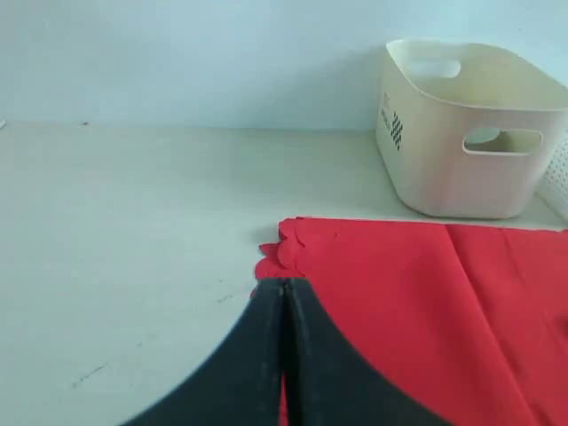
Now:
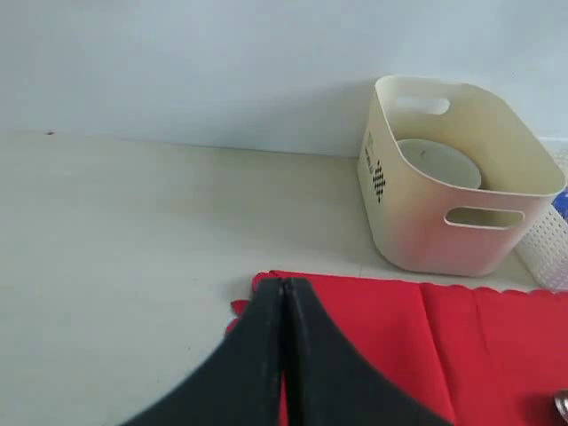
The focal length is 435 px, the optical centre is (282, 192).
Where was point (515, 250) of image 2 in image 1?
[540, 194]
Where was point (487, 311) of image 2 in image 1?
[519, 244]
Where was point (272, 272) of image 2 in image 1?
[298, 218]
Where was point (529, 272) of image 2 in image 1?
[560, 212]
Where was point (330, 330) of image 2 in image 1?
on the gripper
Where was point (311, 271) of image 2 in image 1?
[335, 219]
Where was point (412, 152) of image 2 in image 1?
hidden
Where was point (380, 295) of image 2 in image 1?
[406, 233]
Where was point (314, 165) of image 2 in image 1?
[333, 139]
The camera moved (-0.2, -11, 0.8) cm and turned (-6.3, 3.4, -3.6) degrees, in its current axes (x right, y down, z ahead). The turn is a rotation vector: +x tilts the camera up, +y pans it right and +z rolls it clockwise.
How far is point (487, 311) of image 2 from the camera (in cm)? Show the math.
In image 1: (519, 244)
Lens distortion: small
Without the rotation = (519, 244) rotated by (6.3, -3.4, 3.6) degrees = (483, 209)
Disparity in y = 209 - 311 = -102 px
Pixels from centre = 209 - 192 = 17 px
Depth = (focal length * move down - pixels from centre * move ahead) / disparity = (435 * (-11) - 17 * 0.8) / (-102) = (-4785 - 13.6) / (-102) = -4798.6 / (-102) = 47.0 cm
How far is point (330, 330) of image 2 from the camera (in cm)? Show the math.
In image 1: it moves with the camera, so can't triangulate
Depth by eye ~ 8.8 cm
